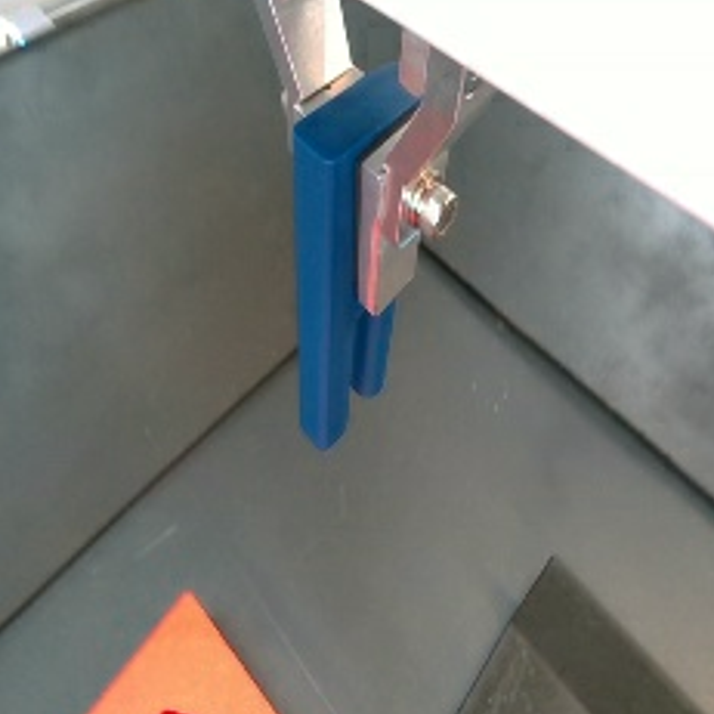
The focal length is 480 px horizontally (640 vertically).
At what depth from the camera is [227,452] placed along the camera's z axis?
1.120 feet

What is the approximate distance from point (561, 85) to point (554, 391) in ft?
1.11

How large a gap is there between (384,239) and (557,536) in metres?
0.26

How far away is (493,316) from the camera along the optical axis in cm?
41.0

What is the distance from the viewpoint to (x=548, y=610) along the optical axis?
0.924ft

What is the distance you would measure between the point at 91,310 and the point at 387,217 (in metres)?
0.24

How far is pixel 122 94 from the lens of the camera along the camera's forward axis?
297 mm

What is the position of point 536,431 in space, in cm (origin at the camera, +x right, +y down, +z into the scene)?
(13.2, 4.1, 36.2)

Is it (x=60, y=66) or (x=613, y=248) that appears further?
(x=613, y=248)

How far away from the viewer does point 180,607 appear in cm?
24.5

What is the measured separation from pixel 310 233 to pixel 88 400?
23.2cm

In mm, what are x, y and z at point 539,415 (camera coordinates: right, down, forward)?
(137, 33, 368)

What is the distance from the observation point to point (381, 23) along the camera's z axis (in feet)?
1.33

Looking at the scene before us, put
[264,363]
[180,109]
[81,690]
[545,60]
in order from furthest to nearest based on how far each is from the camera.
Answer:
[264,363]
[180,109]
[81,690]
[545,60]

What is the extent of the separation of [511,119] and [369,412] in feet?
0.71

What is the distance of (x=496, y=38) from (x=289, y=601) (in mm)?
279

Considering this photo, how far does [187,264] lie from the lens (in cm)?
32.5

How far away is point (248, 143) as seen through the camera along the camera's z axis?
346mm

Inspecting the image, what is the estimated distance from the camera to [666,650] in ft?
0.98

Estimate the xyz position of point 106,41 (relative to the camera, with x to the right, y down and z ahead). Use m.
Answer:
(-0.157, -0.149, 0.291)

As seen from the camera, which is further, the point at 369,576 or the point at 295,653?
the point at 369,576

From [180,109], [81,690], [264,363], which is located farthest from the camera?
[264,363]
